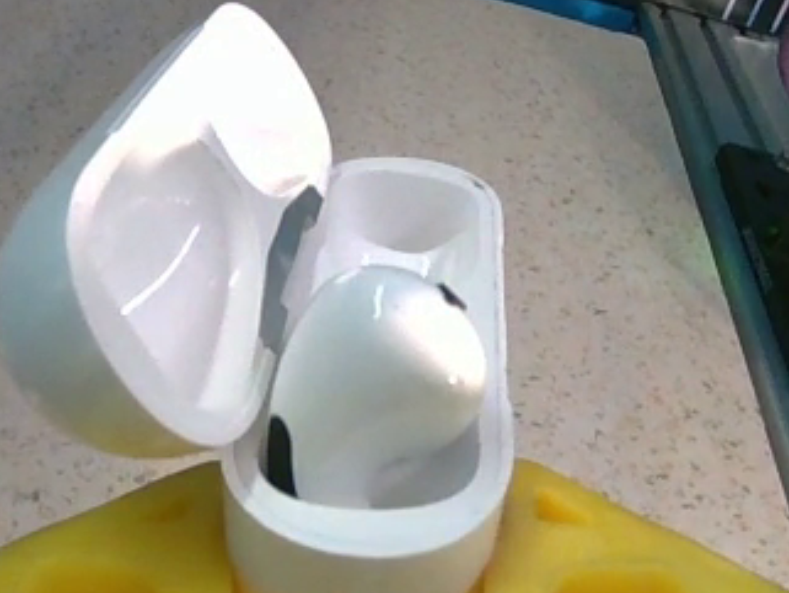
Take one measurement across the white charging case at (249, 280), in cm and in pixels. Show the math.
True size ≈ 4.4 cm
Edges: (113, 106), (480, 574)
Size in the image = sqrt((480 - 113)^2 + (574 - 106)^2) = 595 px
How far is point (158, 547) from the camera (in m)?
0.07
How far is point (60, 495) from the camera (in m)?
0.25
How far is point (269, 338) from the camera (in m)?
0.07
